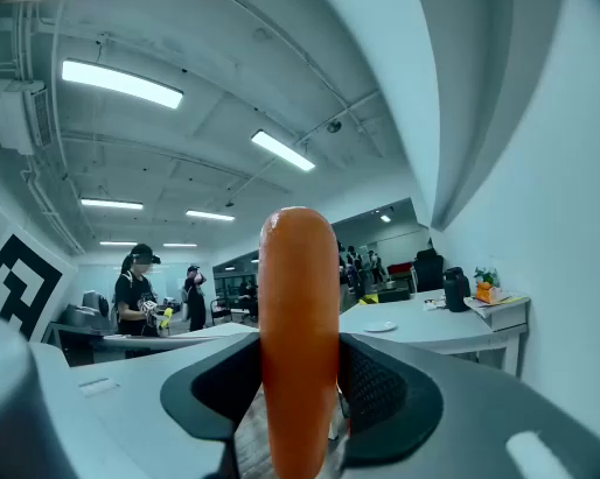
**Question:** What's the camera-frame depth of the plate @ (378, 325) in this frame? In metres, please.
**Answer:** 0.8

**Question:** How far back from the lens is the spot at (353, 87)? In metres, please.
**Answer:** 1.7

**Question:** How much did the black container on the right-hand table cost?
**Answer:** The photo can't show what the container cost, so I can't tell.

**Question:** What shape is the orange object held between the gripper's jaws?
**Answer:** It is a long cylinder with a rounded top end.

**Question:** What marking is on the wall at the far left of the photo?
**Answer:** It has a bold black-and-white geometric design with angular shapes.

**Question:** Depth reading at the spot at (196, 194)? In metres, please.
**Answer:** 4.1

